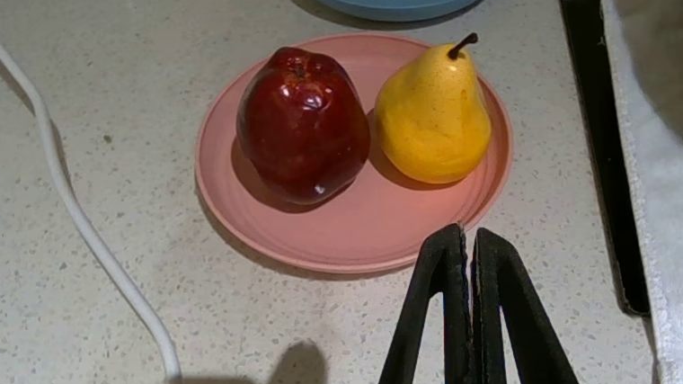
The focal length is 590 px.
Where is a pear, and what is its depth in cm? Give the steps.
Position in the image: (432, 120)
Edge pixels: (376, 121), (483, 104)
Size in pixels = √((483 − 376)² + (121 − 104)²) = 108 px
Physical size ≈ 6.2 cm
Distance from the camera = focal length × physical size / size in pixels = 590 × 6.2 / 108 = 33.9 cm
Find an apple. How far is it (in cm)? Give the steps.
Position in the image: (300, 120)
Edge pixels: (261, 69), (347, 184)
Size in pixels = √((347 − 261)² + (184 − 69)²) = 144 px
Physical size ≈ 7.6 cm
Distance from the camera = focal length × physical size / size in pixels = 590 × 7.6 / 144 = 31.1 cm
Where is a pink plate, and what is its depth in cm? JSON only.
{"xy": [356, 236], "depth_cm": 33.9}
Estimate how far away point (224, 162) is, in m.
0.353
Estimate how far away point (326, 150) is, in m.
0.315
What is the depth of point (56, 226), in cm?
34.5
